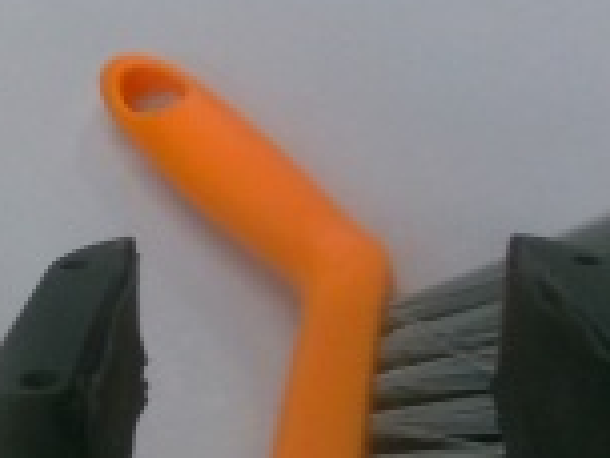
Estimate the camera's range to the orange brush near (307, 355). 17.1 centimeters
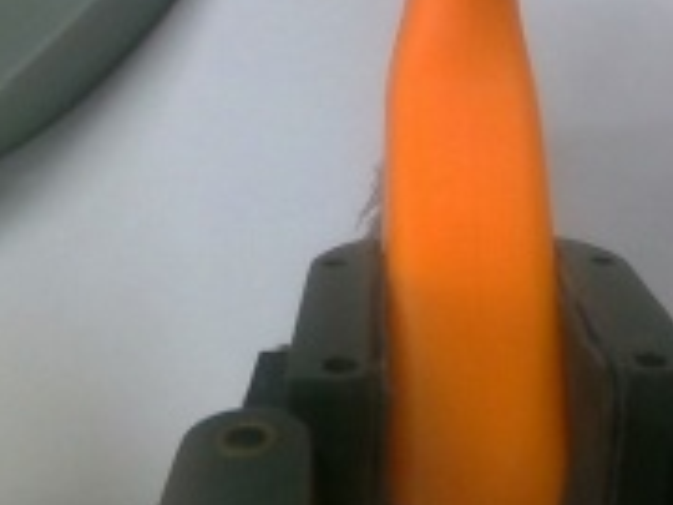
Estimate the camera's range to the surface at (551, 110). 18.5 centimeters
